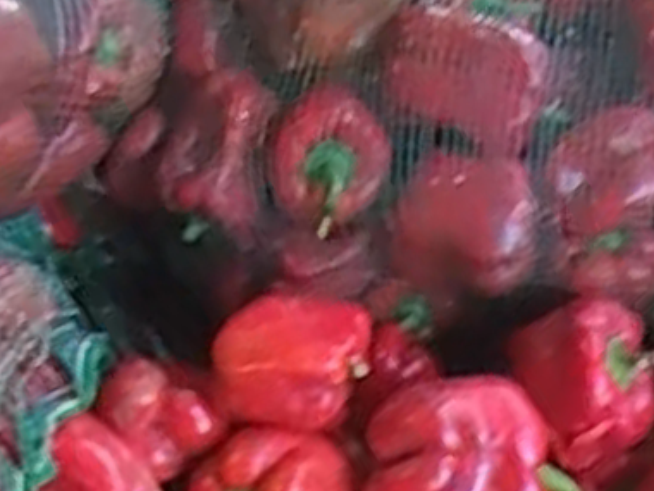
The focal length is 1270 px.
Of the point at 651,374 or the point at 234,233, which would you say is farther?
the point at 234,233

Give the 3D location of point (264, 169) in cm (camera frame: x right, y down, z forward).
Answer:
(-4.5, -5.6, 94.3)

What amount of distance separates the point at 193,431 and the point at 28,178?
0.889 feet

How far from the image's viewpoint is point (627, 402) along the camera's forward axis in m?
0.788

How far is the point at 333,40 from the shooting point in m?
0.955

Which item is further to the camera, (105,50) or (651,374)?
(105,50)

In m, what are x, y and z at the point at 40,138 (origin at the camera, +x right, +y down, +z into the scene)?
(-0.213, -0.080, 0.974)

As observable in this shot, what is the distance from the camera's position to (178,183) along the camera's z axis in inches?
37.62

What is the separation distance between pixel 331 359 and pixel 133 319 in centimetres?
46.6

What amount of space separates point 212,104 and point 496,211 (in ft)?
0.902

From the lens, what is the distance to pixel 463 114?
0.862m

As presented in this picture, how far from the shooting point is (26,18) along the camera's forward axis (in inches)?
36.56

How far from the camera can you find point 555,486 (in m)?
0.762

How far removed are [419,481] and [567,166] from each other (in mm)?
244

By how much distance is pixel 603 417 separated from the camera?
30.28 inches

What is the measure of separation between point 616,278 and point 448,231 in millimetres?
119

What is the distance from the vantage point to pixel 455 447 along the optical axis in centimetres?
73.6

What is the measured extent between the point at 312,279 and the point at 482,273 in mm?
131

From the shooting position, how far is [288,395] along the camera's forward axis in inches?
29.98

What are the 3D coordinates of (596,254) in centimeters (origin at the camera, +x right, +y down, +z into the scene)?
(18.1, 0.6, 84.1)
